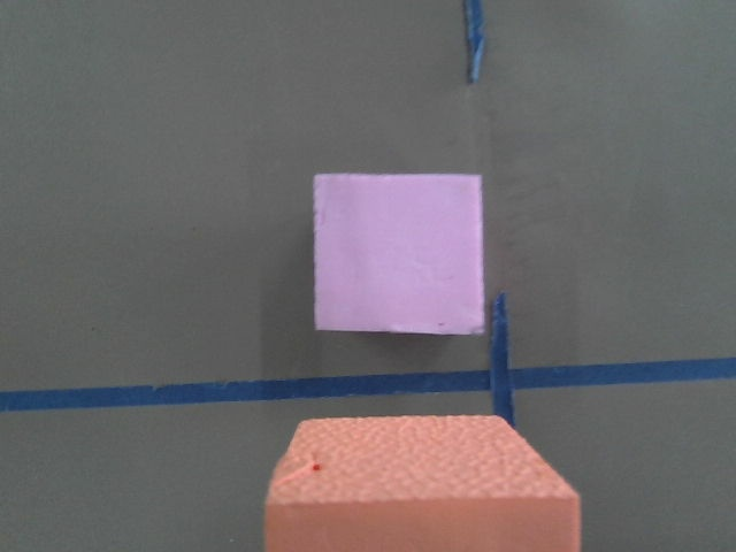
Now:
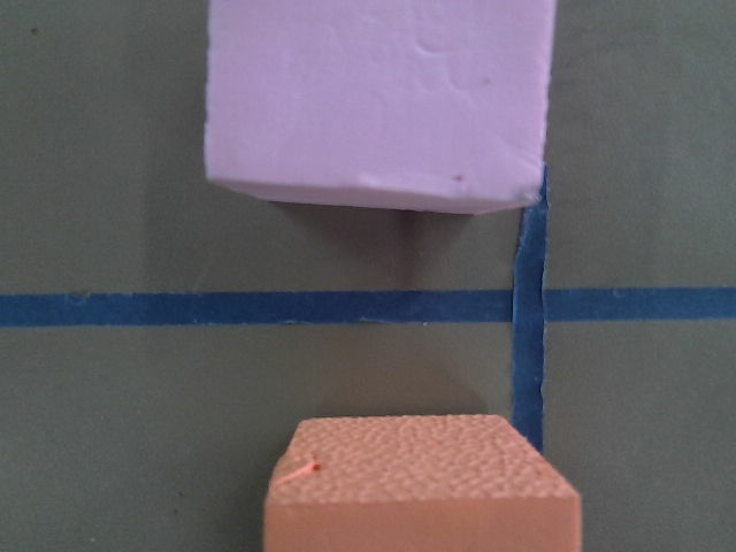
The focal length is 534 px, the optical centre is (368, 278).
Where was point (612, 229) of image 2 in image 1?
[549, 329]
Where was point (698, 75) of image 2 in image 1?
[594, 233]
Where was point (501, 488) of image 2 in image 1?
moved
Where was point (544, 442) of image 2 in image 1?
hidden
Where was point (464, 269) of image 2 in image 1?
[457, 358]
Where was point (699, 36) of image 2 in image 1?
[592, 210]
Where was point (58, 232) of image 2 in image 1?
[210, 345]
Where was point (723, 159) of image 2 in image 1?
[616, 283]
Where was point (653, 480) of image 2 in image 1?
hidden
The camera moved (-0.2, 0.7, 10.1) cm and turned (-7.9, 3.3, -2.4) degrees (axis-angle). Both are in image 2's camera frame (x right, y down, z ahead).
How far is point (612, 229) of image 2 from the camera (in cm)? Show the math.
Match in image 1: (549, 329)
Lens distortion: small
Without the rotation = (549, 329) rotated by (7.9, -3.3, 2.4) degrees = (514, 262)
Parallax in x = 514 − 612 = -98 px
Pixels from centre = 514 − 368 = 146 px
Depth = (focal length × move right − pixels from centre × move ahead) / parallax = (534 × (-0.2) − 146 × 10.1) / (-98) = (-106.8 − 1474.6) / (-98) = -1581.4 / (-98) = 16.1 cm
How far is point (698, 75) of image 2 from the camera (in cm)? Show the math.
Match in image 1: (594, 233)
Lens distortion: small
Without the rotation = (594, 233) rotated by (7.9, -3.3, 2.4) degrees = (566, 168)
Parallax in x = 566 − 698 = -132 px
Pixels from centre = 566 − 368 = 198 px
Depth = (focal length × move right − pixels from centre × move ahead) / parallax = (534 × (-0.2) − 198 × 10.1) / (-132) = (-106.8 − 1999.8) / (-132) = -2106.6 / (-132) = 16.0 cm
